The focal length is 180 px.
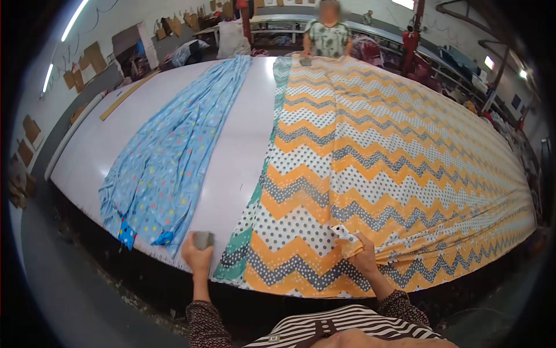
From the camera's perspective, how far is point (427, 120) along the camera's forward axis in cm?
93.4

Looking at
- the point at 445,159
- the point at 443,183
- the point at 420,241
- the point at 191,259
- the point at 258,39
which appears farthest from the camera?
the point at 258,39

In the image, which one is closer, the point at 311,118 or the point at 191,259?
the point at 191,259

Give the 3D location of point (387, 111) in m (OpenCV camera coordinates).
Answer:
(0.680, -0.448, 0.932)

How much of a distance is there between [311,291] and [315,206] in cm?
29.1

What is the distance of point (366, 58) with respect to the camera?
2323mm

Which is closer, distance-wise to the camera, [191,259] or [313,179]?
[191,259]

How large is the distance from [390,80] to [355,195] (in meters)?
1.175

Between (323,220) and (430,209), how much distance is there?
0.517 m

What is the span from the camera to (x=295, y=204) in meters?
0.616

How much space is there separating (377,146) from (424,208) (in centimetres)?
37.1

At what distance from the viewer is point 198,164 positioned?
2.352 feet

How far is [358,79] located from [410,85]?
0.609 meters

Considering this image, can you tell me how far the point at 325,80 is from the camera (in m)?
1.101

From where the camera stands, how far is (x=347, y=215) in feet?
1.778

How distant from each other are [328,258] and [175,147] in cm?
86.6

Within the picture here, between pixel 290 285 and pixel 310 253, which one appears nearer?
pixel 290 285

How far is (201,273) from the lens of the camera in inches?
16.46

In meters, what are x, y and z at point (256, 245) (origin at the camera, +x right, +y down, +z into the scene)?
(-0.083, 0.206, 0.544)

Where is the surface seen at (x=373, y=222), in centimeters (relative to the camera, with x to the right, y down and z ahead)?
(31.3, 14.1, 53.7)

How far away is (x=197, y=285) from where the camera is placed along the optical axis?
38.9 cm

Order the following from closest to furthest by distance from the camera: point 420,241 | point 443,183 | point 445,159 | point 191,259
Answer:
point 191,259 → point 420,241 → point 443,183 → point 445,159

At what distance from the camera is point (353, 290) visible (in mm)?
448
